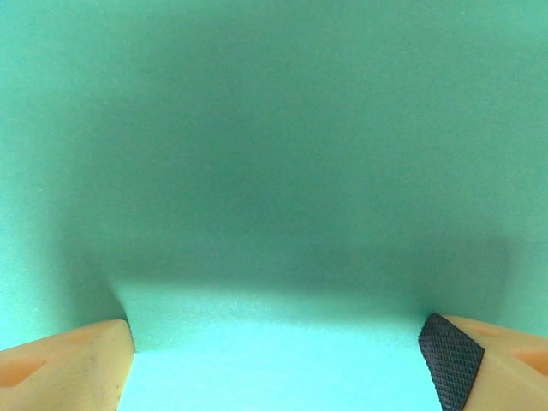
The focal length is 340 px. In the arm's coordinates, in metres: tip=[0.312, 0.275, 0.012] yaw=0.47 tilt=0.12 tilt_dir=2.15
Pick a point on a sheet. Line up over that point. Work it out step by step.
Sheet: at (274, 155)
Spot straight below the gripper: (280, 332)
Error right in the picture ~ -0.001 m
Error up in the picture ~ 0.051 m
Picture right, in the arm's axes = (cos(yaw), sin(yaw)) = (cos(0.47), sin(0.47)) = (0.892, 0.453)
Picture up, in the arm's axes = (-sin(yaw), cos(yaw)) = (-0.453, 0.892)
Move = error right * picture right + error up * picture up = -0.001 * (0.892, 0.453) + 0.051 * (-0.453, 0.892) = (-0.024, 0.045) m
Goal = tip + move = (0.312, 0.275) + (-0.024, 0.045) = (0.288, 0.320) m
Length of the move = sqrt((-0.024)**2 + 0.045**2) = 0.051 m
Lined up already (within 0.02 m)? 0.051 >= 0.02, so no
